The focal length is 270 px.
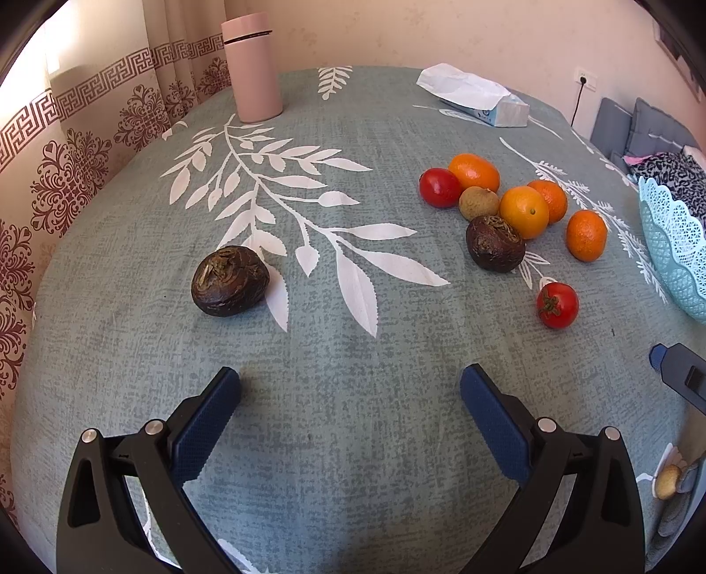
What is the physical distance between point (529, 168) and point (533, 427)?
275mm

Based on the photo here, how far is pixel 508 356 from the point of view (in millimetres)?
114

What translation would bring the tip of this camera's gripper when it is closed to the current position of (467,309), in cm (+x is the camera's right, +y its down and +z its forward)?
(6.2, -2.5, 0.1)

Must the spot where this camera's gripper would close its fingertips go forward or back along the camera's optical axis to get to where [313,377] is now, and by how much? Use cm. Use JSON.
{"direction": "back", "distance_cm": 1.8}

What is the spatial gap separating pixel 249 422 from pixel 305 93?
1.488ft

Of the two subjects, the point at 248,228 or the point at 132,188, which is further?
the point at 132,188

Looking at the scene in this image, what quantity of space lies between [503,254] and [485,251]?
11 mm

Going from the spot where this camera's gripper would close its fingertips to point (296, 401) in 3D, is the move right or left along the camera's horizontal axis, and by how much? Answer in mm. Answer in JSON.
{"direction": "left", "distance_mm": 22}

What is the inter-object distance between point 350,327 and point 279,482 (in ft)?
0.252

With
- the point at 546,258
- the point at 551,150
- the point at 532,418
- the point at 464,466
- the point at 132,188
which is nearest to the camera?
the point at 532,418

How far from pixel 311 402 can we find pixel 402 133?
0.880 feet

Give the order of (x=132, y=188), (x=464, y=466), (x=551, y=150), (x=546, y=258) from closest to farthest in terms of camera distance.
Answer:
(x=464, y=466)
(x=546, y=258)
(x=132, y=188)
(x=551, y=150)

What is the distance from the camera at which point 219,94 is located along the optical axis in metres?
0.383

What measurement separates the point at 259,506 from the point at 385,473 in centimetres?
5.3

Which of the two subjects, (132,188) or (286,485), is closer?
(286,485)

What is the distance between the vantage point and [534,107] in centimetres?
36.5

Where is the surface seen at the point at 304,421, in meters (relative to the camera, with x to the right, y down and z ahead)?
(-0.018, 0.053, 0.101)

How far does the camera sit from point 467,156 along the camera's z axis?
0.570ft

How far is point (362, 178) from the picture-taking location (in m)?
0.201

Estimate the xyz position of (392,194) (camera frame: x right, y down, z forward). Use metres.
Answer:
(0.031, -0.070, 0.188)

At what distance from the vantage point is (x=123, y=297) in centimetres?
13.4

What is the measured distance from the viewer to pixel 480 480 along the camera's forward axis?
81 mm

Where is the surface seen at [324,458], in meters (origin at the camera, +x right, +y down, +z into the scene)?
(-0.010, 0.065, 0.091)

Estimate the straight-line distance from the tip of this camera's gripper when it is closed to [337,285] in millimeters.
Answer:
40

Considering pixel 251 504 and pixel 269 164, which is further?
pixel 269 164

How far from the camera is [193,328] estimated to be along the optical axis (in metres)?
0.126

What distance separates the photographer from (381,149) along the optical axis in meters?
0.229
